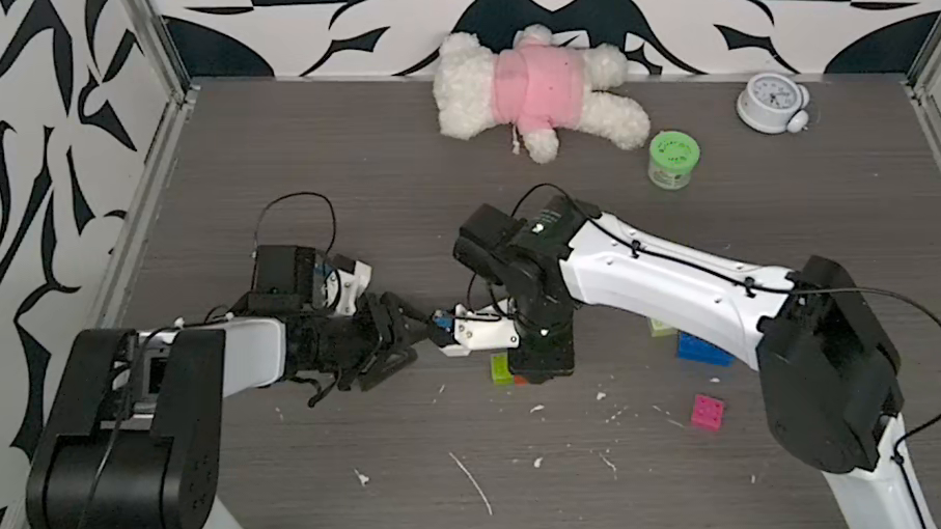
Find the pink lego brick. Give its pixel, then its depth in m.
(707, 412), 0.879 m
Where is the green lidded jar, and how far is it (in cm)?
(672, 155), 107.9 cm
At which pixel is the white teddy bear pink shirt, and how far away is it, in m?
(534, 87), 1.098 m
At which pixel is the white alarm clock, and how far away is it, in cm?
(772, 103), 116.0 cm
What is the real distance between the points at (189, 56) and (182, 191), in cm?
23.1
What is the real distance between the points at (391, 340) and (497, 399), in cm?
15.3
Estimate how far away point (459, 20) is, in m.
1.191
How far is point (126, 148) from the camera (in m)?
1.143
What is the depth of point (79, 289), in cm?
101.6
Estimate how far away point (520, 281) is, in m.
0.668
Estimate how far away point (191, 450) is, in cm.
47.3
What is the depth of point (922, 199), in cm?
112.0
